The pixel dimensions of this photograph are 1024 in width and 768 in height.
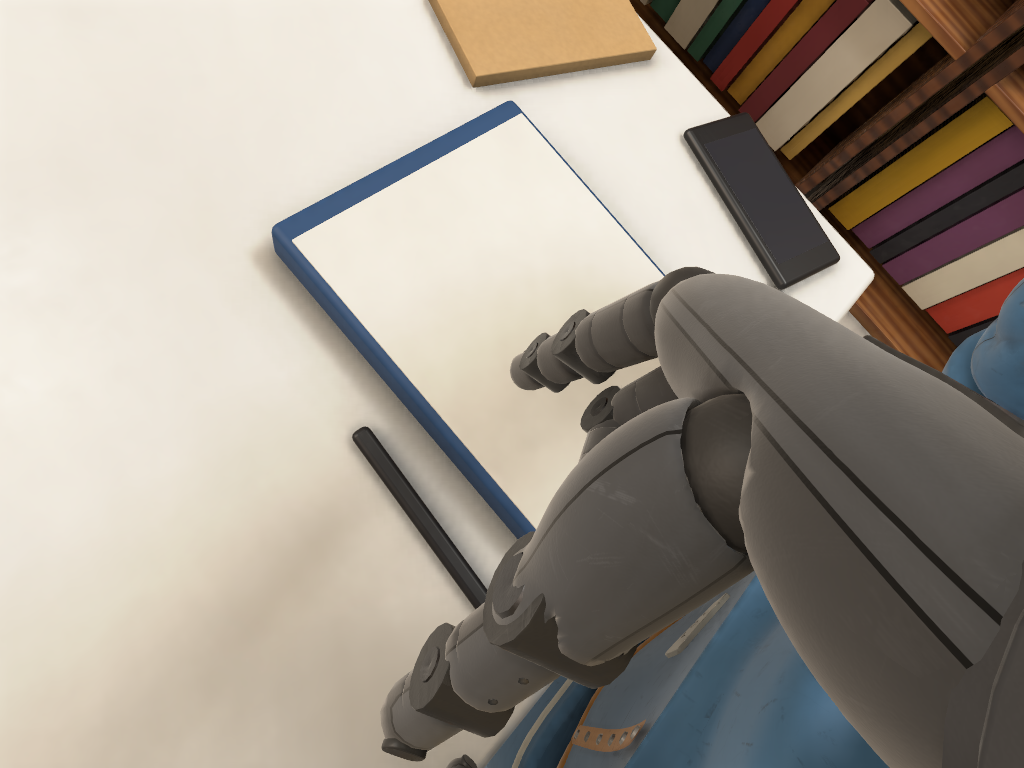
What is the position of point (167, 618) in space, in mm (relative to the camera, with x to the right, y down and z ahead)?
(-170, 116, 278)

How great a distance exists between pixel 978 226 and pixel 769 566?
1.744 m

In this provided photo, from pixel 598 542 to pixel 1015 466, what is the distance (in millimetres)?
52

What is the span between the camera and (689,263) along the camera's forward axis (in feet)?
1.467

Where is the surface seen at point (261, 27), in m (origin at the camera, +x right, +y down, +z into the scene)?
(-0.175, -0.248, 0.393)

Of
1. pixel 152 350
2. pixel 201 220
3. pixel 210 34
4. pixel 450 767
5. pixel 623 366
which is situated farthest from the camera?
pixel 210 34

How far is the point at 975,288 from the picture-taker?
146.1cm

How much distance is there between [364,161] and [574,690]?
0.583 metres

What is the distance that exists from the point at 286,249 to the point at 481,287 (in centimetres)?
11.5

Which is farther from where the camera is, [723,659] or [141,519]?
[723,659]

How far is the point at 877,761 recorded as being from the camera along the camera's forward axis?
234mm

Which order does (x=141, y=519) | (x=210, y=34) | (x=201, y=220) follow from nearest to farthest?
(x=141, y=519) → (x=201, y=220) → (x=210, y=34)

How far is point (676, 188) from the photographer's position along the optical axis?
46.7cm

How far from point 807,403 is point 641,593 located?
0.038 m

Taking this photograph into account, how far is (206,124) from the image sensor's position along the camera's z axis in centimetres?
36.0

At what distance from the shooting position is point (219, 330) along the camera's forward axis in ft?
1.068

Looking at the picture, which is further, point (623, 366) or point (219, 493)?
point (219, 493)

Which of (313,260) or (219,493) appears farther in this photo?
(313,260)

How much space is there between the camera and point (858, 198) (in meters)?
1.512

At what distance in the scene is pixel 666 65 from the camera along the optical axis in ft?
1.665

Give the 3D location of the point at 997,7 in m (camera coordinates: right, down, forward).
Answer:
(1.029, -0.798, 1.195)

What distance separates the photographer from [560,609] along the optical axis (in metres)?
0.096

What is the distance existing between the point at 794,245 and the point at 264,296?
41.4cm
